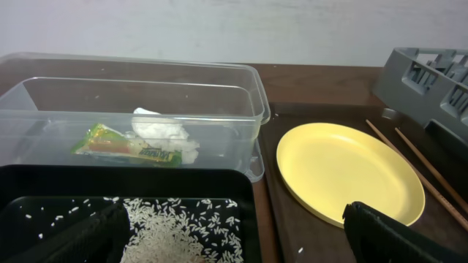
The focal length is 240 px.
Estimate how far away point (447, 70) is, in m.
0.523
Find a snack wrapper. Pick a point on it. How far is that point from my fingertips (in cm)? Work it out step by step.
Where the fingertips would meet: at (233, 215), depth ~ 9.5 cm
Snack wrapper: at (104, 143), depth ~ 24.7 cm
Ahead = object depth - fingertip depth = 24.7 - 9.5 = 15.2 cm
Right of the fingertips ~ -13.6 cm
Down from the fingertips ~ -2.2 cm
Straight-line distance = sqrt(ahead**2 + right**2 + down**2) = sqrt(15.2**2 + (-13.6)**2 + (-2.2)**2) = 20.5 cm
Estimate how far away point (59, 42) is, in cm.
50.4
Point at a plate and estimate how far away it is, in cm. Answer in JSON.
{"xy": [341, 169], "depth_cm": 32.9}
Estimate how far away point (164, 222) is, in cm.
24.3
